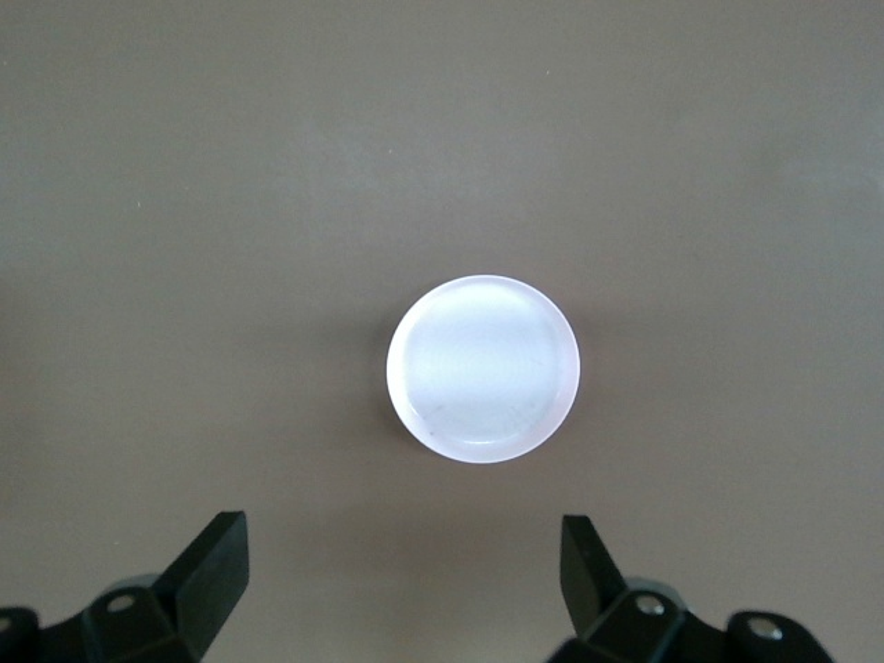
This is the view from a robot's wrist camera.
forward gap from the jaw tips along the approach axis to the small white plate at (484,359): 36.5 cm.
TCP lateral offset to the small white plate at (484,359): Right by 5.2 cm.
